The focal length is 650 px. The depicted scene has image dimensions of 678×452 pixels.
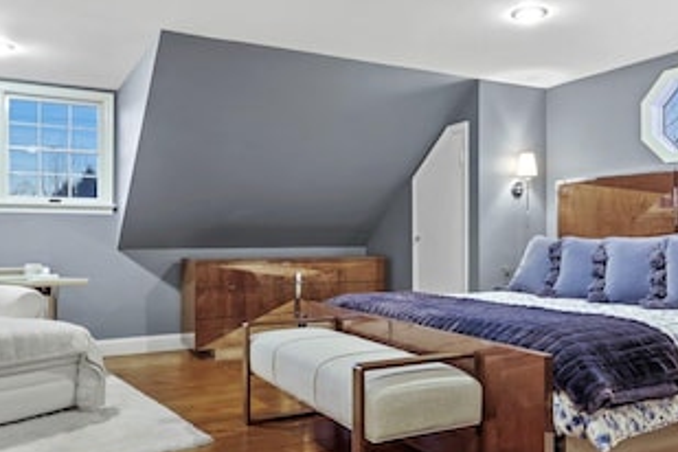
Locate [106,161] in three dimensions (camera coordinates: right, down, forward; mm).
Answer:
(-1900, -529, 5501)

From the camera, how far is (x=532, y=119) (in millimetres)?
5287

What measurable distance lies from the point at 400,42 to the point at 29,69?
2713 millimetres

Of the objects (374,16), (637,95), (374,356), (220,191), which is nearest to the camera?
(374,356)

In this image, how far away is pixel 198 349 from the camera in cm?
528

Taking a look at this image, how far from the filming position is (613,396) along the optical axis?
2.13 meters

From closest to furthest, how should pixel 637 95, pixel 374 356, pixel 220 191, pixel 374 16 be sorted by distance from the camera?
pixel 374 356 → pixel 374 16 → pixel 637 95 → pixel 220 191

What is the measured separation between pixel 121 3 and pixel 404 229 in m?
3.27

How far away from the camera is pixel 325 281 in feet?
18.8

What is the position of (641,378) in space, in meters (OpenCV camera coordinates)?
(1.07, 0.54, 2.23)

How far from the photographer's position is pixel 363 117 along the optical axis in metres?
5.17

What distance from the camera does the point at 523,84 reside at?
5.21 metres

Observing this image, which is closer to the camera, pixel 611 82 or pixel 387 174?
pixel 611 82

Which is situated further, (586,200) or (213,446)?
(586,200)

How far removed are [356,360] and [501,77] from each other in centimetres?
319

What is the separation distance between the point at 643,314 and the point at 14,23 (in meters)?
3.77

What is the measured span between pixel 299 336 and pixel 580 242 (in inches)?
75.8

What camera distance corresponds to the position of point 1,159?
5.19m

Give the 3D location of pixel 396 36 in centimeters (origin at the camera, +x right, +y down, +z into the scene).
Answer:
(36, -117, 407)

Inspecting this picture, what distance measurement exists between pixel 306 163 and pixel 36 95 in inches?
85.5

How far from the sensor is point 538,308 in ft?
10.2

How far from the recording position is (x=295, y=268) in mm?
5634

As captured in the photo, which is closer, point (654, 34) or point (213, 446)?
point (213, 446)
